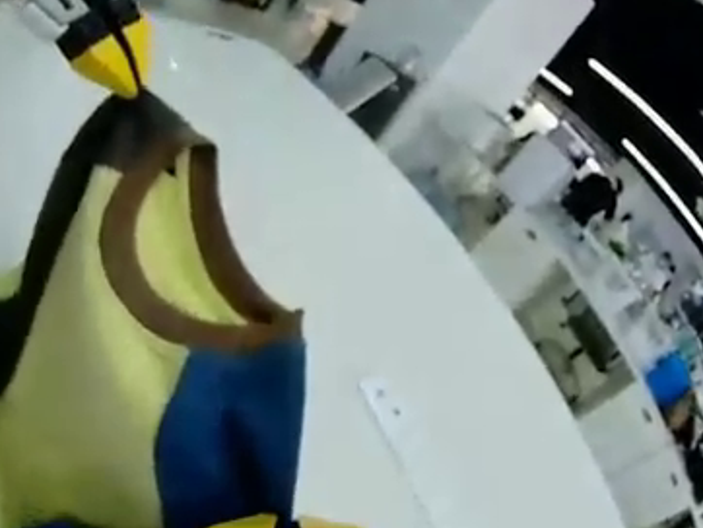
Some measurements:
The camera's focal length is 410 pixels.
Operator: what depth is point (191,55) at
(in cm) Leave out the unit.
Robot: 109.2
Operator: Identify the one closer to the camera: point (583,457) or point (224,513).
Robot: point (224,513)
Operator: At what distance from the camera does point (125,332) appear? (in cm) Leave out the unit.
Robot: 16.0
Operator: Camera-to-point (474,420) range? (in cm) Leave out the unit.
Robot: 60.1
